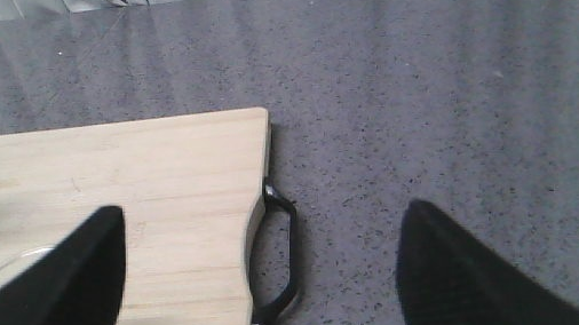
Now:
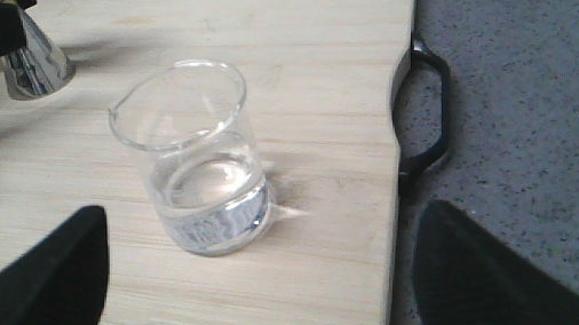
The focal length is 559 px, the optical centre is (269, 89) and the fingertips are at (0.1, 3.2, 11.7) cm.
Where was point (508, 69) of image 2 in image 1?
[348, 204]
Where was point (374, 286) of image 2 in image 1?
out of view
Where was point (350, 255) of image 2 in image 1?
out of view
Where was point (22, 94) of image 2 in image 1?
out of view
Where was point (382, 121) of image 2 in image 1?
[237, 273]
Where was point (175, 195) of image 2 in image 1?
out of view
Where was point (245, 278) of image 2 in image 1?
out of view
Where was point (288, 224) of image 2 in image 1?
out of view
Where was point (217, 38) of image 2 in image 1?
[83, 198]
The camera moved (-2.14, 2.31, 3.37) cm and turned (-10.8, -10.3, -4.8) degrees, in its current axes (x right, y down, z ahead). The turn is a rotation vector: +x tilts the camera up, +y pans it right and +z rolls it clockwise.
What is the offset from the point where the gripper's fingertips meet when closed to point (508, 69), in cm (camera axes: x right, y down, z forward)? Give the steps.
Same point in image 1: (348, 204)
Lens distortion: small
Without the rotation = (348, 204) rotated by (10.8, 10.3, 4.8) degrees = (446, 110)
Shift in x = 446 - 508 = -62 px
Pixels from centre = 446 - 269 = 177 px
Depth = (focal length * move right - pixels from centre * move ahead) / shift = (559 * (-2.14) - 177 * 3.37) / (-62) = (-1196.26 - 596.49) / (-62) = -1792.75 / (-62) = 28.9 cm
Right of the camera = (x - centre x) * depth / focal length = (508 - 269) * 28.9 / 559 = 12.4 cm
Down from the camera = (y - centre y) * depth / focal length = (69 - 89) * 28.9 / 559 = -1.0 cm
From the fingertips = (right, down, depth) - fingertips = (12.4, -1.0, 28.9) - (0.1, 3.2, 11.7) = (12.3, -4.2, 17.2) cm
Is that point where the fingertips would close? no
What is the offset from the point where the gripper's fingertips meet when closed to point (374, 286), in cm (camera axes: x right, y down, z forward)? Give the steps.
Same point in image 1: out of view, so can't triangulate
Depth by eye: about 19.0 cm
Right of the camera = (x - centre x) * depth / focal length = (374 - 269) * 19.0 / 559 = 3.6 cm
Down from the camera = (y - centre y) * depth / focal length = (286 - 89) * 19.0 / 559 = 6.7 cm
From the fingertips = (right, down, depth) - fingertips = (3.6, 6.7, 19.0) - (0.1, 3.2, 11.7) = (3.5, 3.5, 7.3) cm
Is that point where the fingertips would close? no
